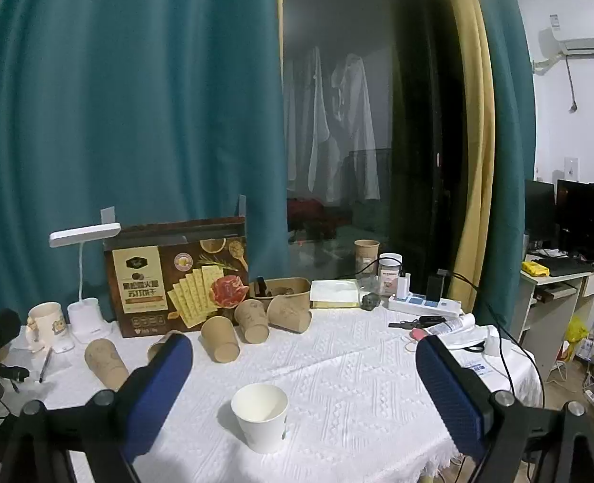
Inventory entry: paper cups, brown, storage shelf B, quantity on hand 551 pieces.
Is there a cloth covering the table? Yes, a white cloth covers the table.
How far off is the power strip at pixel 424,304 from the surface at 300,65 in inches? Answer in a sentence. A straight line from the surface at 300,65 to the power strip at pixel 424,304 would be 42 in long.
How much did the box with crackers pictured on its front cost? The photo doesn't show a price, so I can't tell what the box cost.
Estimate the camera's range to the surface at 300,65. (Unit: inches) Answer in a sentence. From the lens, the surface at 300,65 is about 44 in away.
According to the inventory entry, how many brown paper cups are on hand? 551 pieces
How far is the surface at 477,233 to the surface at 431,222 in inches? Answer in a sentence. Going straight from the surface at 477,233 to the surface at 431,222 covers 10 in.
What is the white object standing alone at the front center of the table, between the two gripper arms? Cup
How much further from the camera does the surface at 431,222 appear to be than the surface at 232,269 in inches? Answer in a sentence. The front-to-back separation from the surface at 232,269 back to the surface at 431,222 is 23 in.
